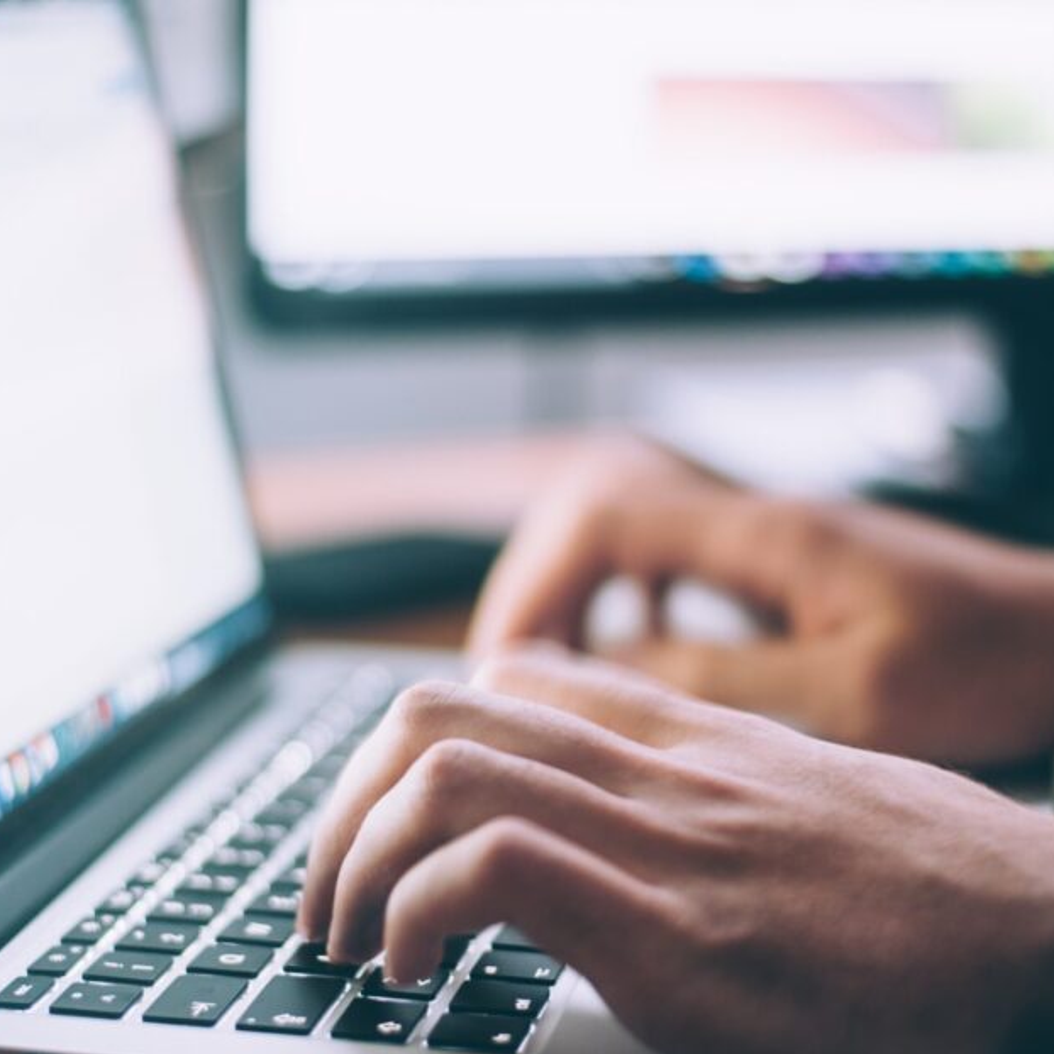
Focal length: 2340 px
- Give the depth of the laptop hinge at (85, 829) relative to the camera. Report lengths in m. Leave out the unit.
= 0.549
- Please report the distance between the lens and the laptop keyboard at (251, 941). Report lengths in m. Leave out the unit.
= 0.486
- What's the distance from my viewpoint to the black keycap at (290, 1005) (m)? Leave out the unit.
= 0.458
